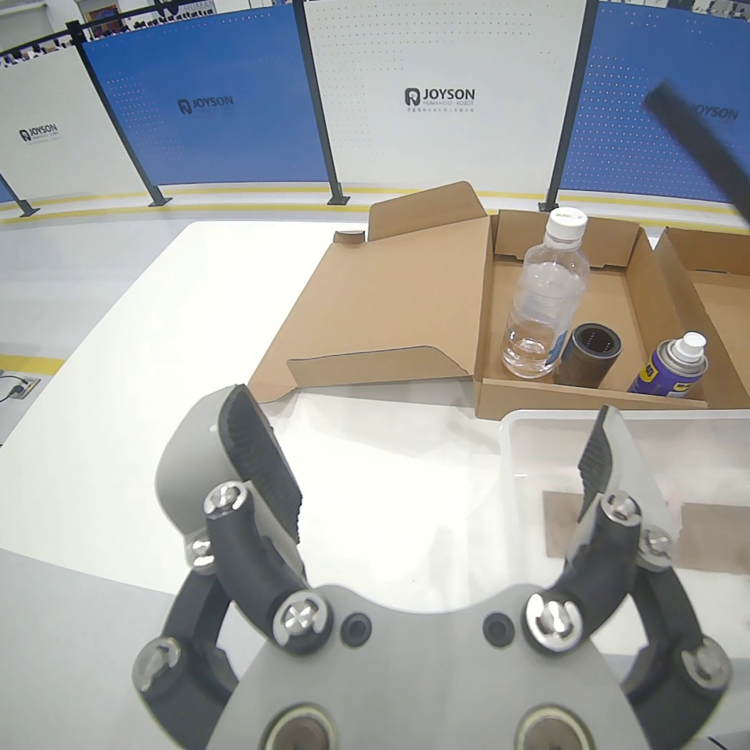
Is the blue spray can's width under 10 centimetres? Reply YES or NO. YES
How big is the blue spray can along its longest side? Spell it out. six centimetres
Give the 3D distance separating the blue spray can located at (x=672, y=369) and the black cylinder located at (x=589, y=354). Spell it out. seven centimetres
